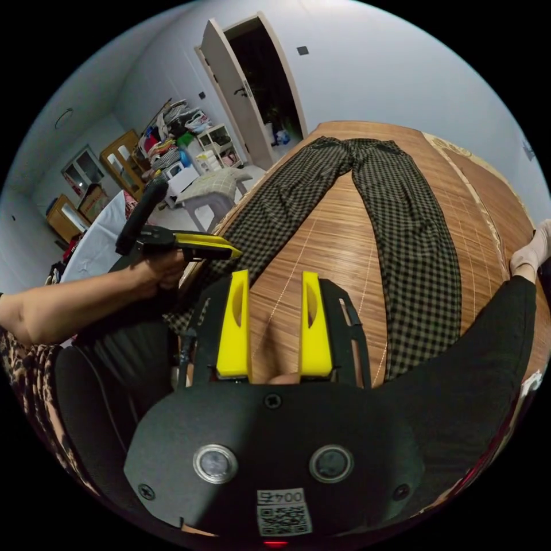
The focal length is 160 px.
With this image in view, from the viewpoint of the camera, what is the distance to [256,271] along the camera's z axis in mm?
327

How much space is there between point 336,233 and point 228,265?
248 mm

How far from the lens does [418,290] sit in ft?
0.711

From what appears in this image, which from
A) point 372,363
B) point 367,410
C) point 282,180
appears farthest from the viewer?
point 282,180

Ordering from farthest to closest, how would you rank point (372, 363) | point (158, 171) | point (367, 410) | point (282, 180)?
point (158, 171) → point (282, 180) → point (372, 363) → point (367, 410)

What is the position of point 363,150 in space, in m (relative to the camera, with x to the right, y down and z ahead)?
(0.356, -0.527, 0.475)

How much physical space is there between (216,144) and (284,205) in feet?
7.800

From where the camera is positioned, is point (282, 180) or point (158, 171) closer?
point (282, 180)

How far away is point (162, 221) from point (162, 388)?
2.959 m

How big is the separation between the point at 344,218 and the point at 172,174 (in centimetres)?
255.7

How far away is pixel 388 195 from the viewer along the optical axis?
33.3 cm

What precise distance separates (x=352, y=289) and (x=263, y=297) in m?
0.161

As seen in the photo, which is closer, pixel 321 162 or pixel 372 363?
pixel 372 363

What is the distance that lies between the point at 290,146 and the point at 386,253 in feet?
10.524

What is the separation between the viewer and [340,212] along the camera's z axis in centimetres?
35.3

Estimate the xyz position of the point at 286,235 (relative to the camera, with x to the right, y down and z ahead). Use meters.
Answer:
(0.021, -0.098, 0.350)

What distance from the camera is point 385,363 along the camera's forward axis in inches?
7.52

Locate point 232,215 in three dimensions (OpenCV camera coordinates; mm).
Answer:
(-132, -190, 446)

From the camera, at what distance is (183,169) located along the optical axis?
1796mm

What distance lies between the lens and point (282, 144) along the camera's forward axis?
8.254ft

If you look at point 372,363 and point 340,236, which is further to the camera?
point 340,236

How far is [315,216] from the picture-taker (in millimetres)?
368

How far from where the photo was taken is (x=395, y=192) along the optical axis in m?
0.332
